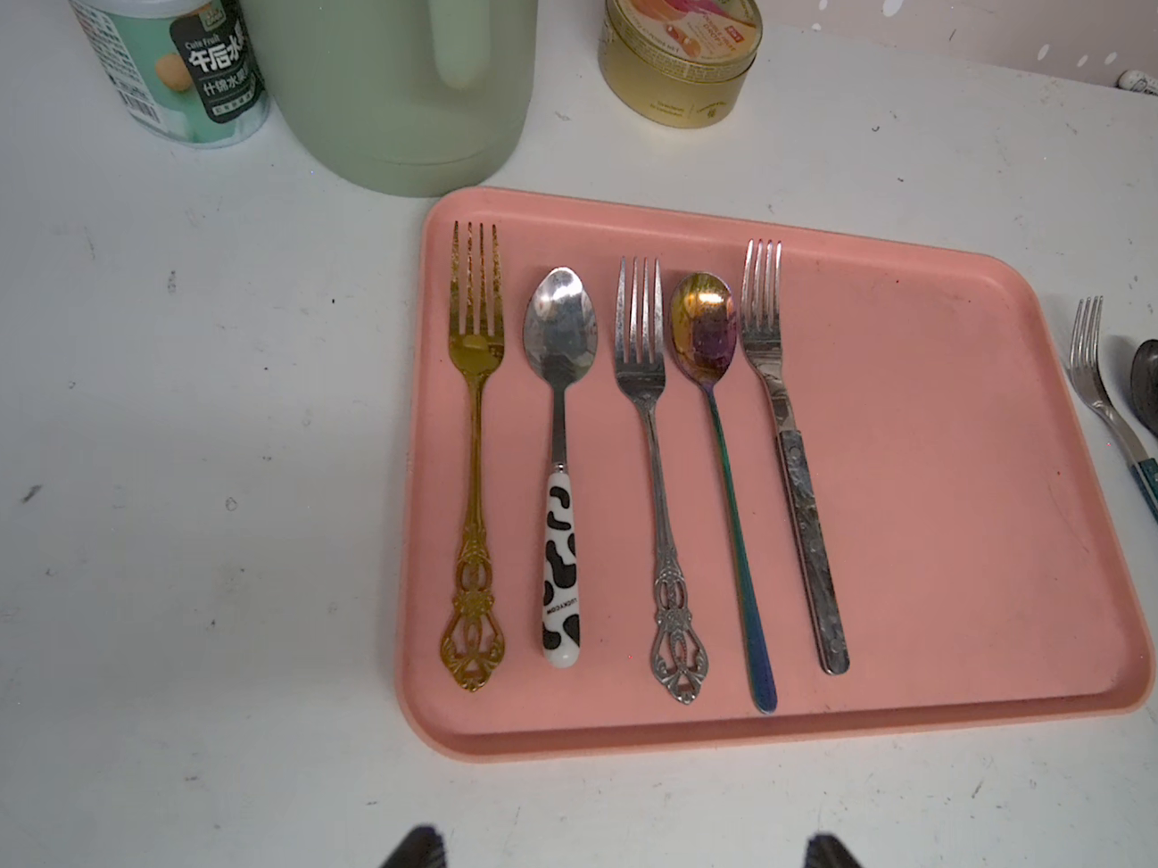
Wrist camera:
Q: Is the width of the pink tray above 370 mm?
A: nope
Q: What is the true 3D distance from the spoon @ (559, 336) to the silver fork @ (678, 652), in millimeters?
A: 155 mm
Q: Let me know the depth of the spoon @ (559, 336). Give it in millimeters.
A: 299 mm
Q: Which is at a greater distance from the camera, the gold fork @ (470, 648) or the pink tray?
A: the pink tray
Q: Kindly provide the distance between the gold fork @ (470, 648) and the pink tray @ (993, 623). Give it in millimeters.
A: 265 mm
